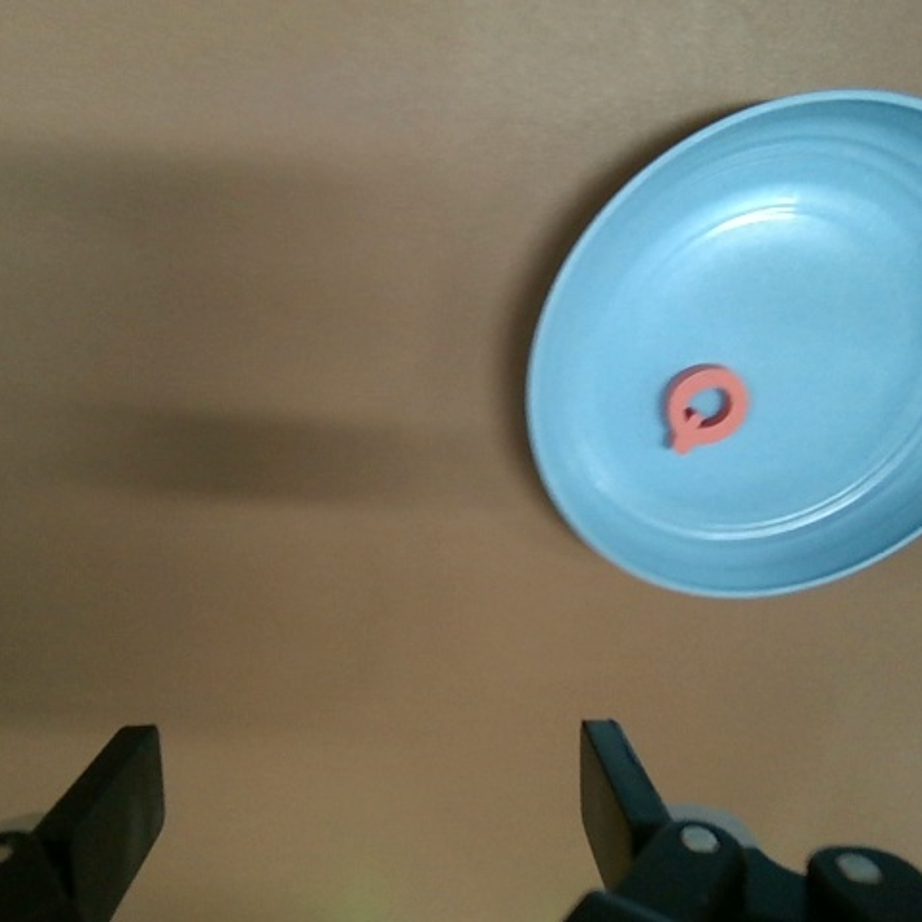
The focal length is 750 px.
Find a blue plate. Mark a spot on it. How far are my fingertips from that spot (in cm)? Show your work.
Where the fingertips would meet: at (372, 734), depth ≈ 16.4 cm
Blue plate: at (828, 248), depth ≈ 28.0 cm
Ahead = object depth − fingertip depth = 28.0 − 16.4 = 11.6 cm
Right of the fingertips ≈ 16.6 cm
Down from the fingertips ≈ -14.2 cm
Distance = √(ahead² + right² + down²) = √(11.6² + 16.6² + (-14.2)²) = 24.7 cm
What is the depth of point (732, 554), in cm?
32.5
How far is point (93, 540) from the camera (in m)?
0.33
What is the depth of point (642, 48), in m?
0.25
